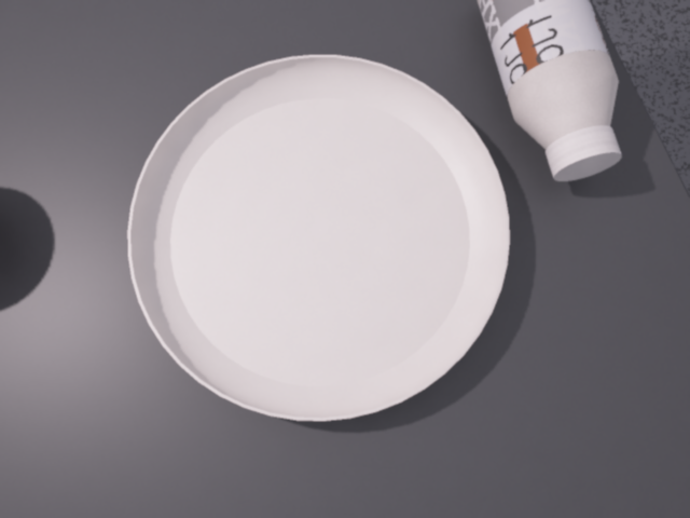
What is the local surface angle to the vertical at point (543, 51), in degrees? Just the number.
60

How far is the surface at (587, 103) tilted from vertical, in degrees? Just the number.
64

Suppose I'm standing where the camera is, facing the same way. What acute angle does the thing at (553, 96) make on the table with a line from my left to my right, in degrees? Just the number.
78

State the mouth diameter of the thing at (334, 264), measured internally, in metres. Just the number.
0.17

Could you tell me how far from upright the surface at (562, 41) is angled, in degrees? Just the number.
80

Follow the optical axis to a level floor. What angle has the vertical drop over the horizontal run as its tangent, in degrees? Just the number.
76

